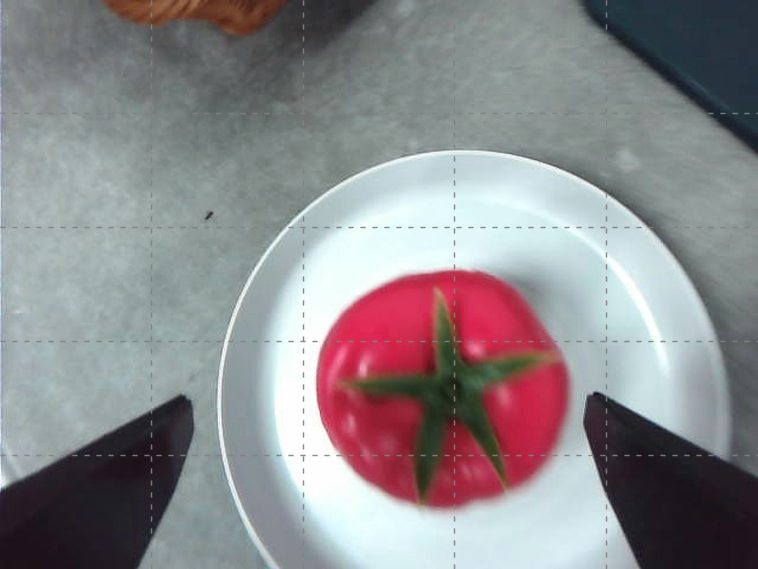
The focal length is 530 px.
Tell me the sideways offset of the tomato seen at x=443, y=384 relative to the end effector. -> 1.4 cm right.
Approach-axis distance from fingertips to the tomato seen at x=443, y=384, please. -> 2.4 cm.
